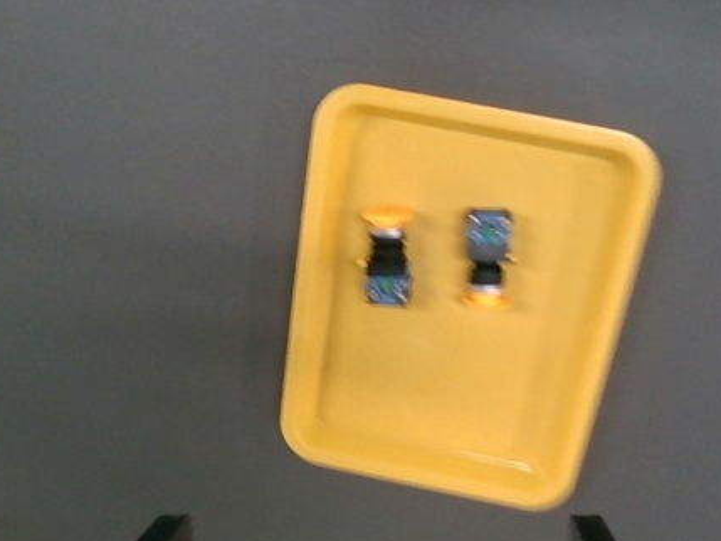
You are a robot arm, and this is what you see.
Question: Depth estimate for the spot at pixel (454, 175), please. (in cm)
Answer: 53.2 cm

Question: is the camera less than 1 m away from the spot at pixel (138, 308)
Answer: Yes

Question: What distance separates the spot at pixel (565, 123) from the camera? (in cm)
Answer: 48.6 cm

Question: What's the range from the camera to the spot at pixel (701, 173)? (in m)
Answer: 0.495 m

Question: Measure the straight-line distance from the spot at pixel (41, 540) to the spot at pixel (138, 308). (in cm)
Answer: 30.9 cm

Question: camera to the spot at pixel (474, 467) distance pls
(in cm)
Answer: 58.4 cm

